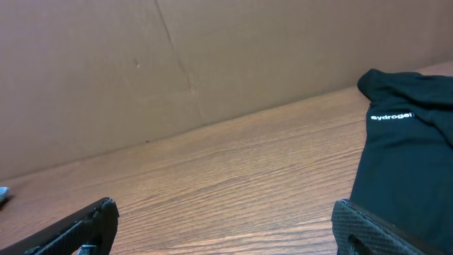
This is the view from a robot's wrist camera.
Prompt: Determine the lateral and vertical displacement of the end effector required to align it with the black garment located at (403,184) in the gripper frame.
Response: Shift 223 millimeters to the right and 112 millimeters down.

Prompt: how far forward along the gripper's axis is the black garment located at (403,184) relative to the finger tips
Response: It's 158 millimeters.

